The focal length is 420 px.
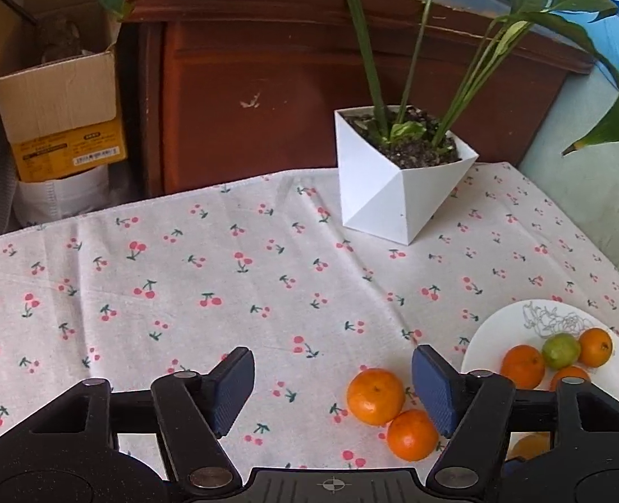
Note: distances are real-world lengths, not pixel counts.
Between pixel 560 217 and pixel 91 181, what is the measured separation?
0.536 meters

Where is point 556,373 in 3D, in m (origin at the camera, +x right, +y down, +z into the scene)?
(0.173, 0.086, 0.249)

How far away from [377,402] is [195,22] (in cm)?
25.1

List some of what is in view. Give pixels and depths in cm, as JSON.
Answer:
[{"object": "tall leafy plant", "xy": [402, 181], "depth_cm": 27.6}, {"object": "white plate", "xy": [503, 333], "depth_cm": 27.5}, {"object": "brown wooden cabinet", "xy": [278, 91], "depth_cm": 29.6}, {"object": "cardboard box", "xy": [54, 108], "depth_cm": 33.3}]

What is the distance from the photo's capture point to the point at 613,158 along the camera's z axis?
391 mm

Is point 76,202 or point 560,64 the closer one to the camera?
point 560,64

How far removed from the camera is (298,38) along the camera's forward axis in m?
0.265

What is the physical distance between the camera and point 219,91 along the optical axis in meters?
0.277

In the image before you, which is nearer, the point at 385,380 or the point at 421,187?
the point at 385,380

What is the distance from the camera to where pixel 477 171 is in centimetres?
44.5

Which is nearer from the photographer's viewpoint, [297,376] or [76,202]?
[297,376]

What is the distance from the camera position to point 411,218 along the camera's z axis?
316 millimetres

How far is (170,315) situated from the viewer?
253mm

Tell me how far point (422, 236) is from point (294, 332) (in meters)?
0.155

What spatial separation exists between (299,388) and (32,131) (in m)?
0.346

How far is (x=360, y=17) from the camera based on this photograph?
239 millimetres

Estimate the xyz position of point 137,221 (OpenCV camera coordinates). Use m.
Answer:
(-0.131, -0.023, 0.300)

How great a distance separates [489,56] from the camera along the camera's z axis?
0.264m
